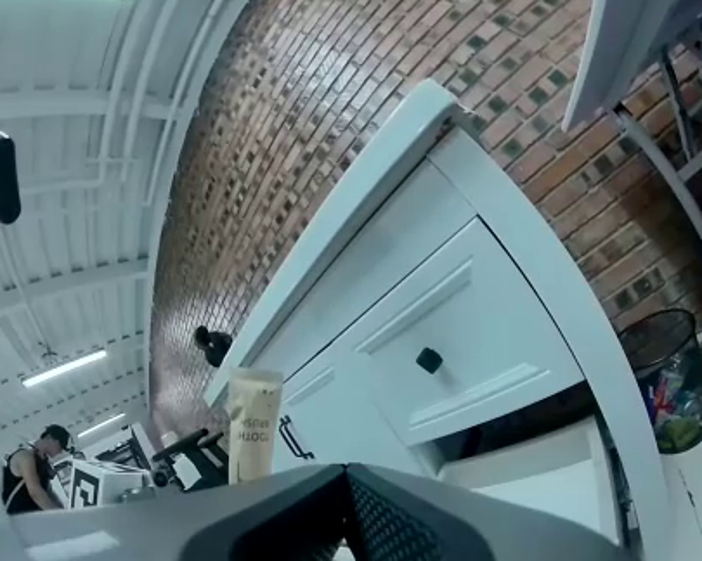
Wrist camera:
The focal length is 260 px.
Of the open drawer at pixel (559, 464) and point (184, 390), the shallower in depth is the open drawer at pixel (559, 464).
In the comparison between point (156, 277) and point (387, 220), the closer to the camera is point (387, 220).
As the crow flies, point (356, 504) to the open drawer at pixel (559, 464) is 0.379 m.
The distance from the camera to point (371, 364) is 0.387 m.
